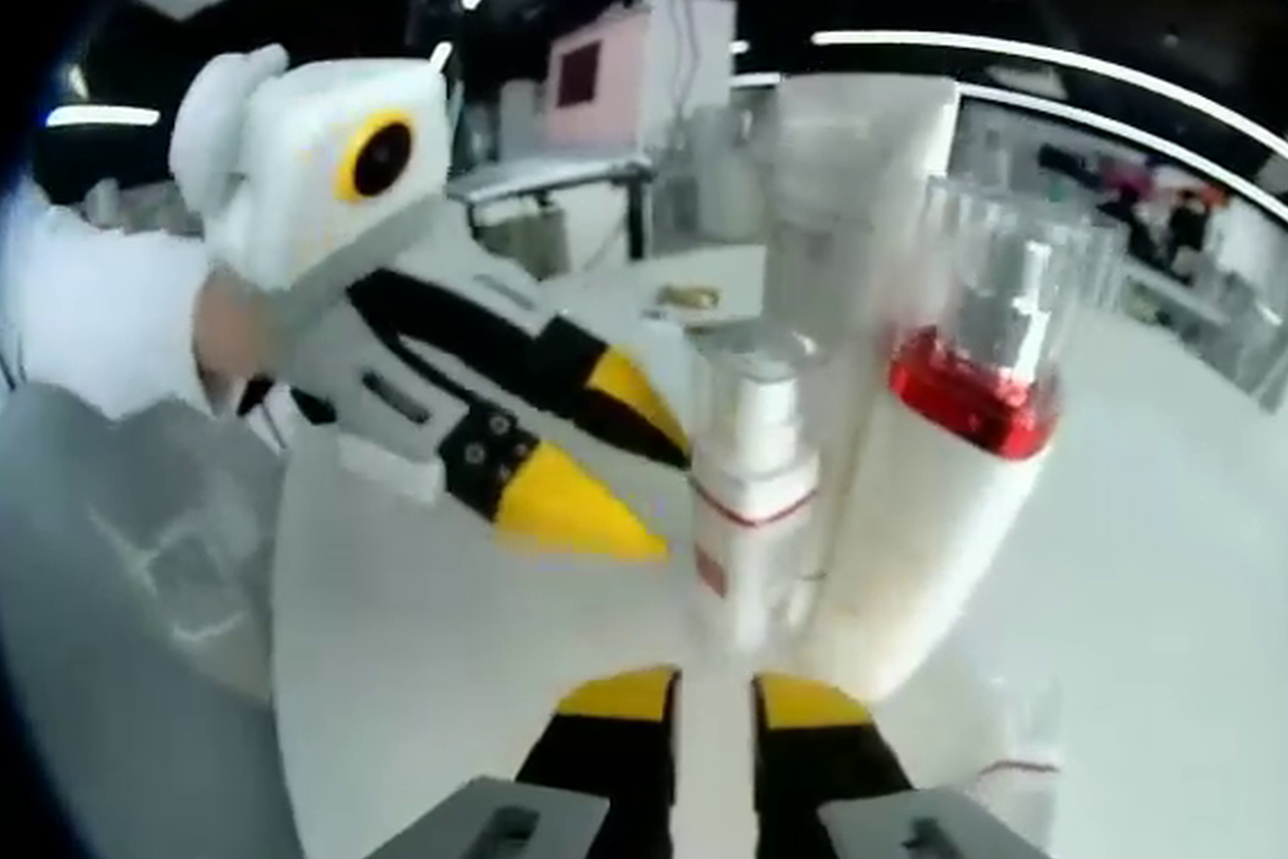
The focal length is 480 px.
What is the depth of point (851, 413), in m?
0.116
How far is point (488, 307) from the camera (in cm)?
14.0
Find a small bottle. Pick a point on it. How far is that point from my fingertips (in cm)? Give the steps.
Where the fingertips would meet: at (753, 647), depth ≈ 12.8 cm
Small bottle: at (756, 465), depth ≈ 11.4 cm
Ahead = object depth - fingertip depth = 11.4 - 12.8 = -1.4 cm
Right of the fingertips ≈ -0.1 cm
Down from the fingertips ≈ -5.2 cm
Total distance = sqrt(ahead^2 + right^2 + down^2) = sqrt((-1.4)^2 + (-0.1)^2 + (-5.2)^2) = 5.4 cm
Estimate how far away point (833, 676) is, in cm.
15.4
